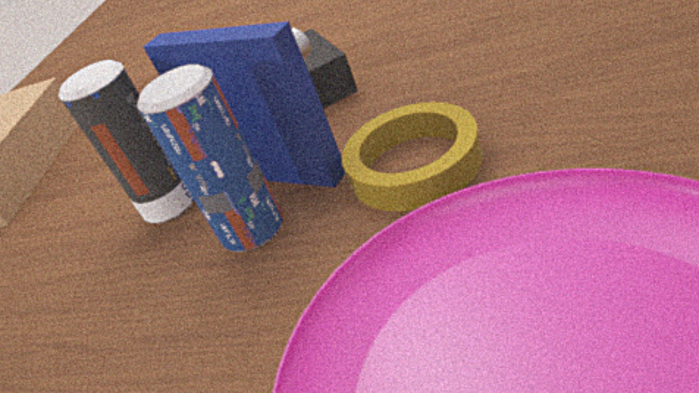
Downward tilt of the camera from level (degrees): 36
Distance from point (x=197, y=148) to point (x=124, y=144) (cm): 10.8
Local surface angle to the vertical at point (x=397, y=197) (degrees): 0
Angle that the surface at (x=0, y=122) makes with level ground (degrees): 0
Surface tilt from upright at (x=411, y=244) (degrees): 60
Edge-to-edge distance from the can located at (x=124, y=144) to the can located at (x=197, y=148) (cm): 5.6
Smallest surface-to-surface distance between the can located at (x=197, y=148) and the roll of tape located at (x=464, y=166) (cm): 5.7
